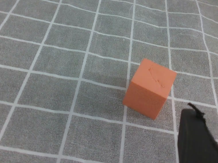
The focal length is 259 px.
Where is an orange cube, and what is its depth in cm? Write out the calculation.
Location: (150, 89)
Edges: (138, 112), (160, 65)
Apparent size = sqrt((160 - 138)^2 + (112 - 65)^2) = 52 px
True size: about 4.9 cm
Depth = focal length * true size / apparent size = 259 * 4.9 / 52 = 24.4 cm
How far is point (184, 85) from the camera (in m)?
0.290
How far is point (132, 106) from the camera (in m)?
0.246
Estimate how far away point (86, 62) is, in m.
0.281
